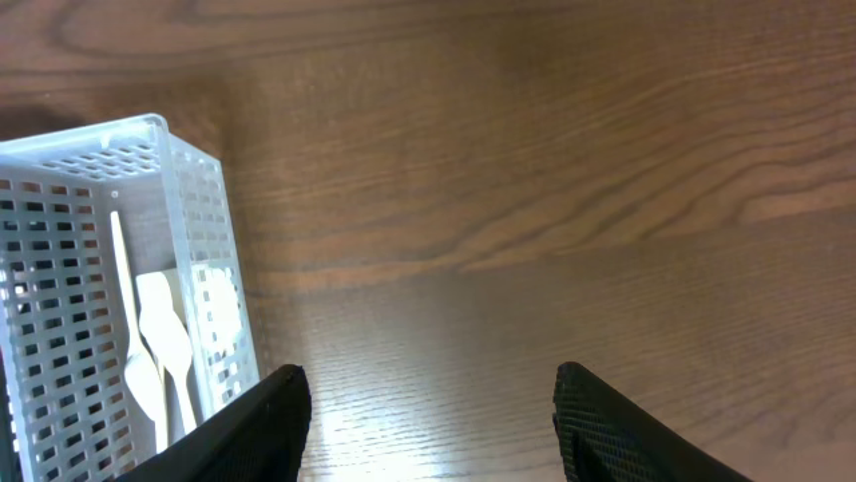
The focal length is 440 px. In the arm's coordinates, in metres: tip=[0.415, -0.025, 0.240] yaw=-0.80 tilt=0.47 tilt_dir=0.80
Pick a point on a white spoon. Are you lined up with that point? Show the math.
White spoon: pixel (162, 327)
Where the gripper would land: (430, 295)
Gap right in the image ≈ -0.208 m
Gap up in the image ≈ -0.025 m
Image right, in the arm's axes = (cos(yaw), sin(yaw)) = (cos(-0.80), sin(-0.80)) = (0.697, -0.717)
Image up, in the arm's axes = (-sin(yaw), cos(yaw)) = (0.717, 0.697)
Move = gap right × image right + gap up × image up = -0.208 × (0.697, -0.717) + (-0.025) × (0.717, 0.697) = (-0.163, 0.132) m
Goal = tip + move = (0.415, -0.025) + (-0.163, 0.132) = (0.252, 0.107) m
Distance to move = √((-0.163)² + 0.132²) = 0.210 m
Lined up (within 0.02 m)? 0.210 ≥ 0.02, so no
